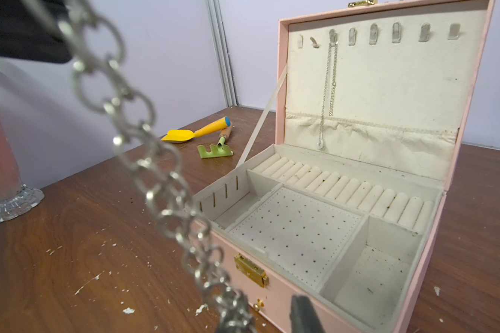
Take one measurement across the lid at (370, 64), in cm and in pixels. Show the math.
Physical size ≈ 23.2 cm
Edge pixels: (279, 43), (472, 89)
Size in the image = sqrt((472 - 279)^2 + (89 - 43)^2) = 198 px
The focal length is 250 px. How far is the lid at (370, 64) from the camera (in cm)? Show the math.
Distance = focal length * physical size / size in the image = 250 * 23.2 / 198 = 29.3 cm
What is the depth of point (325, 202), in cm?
28.7
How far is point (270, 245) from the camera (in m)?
0.239
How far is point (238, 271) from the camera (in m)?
0.250
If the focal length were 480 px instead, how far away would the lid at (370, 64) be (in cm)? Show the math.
Distance = focal length * physical size / size in the image = 480 * 23.2 / 198 = 56.2 cm
